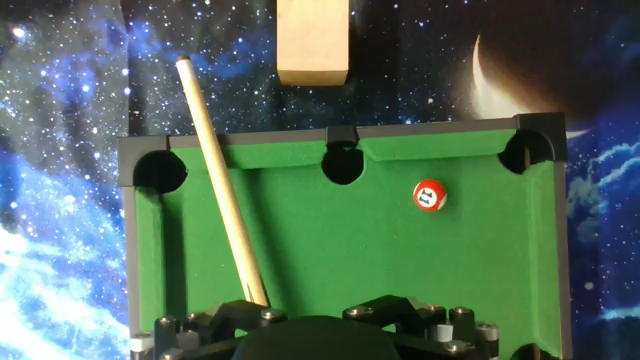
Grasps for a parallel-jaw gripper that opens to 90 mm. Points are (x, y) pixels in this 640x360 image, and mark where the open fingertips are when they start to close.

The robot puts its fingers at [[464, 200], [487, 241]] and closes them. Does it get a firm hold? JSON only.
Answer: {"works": false, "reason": "misses"}

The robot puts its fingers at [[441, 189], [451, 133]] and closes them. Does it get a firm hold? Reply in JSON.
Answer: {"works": false, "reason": "finger_hits_object"}

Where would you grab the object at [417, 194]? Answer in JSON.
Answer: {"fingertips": [[419, 222], [433, 167]]}

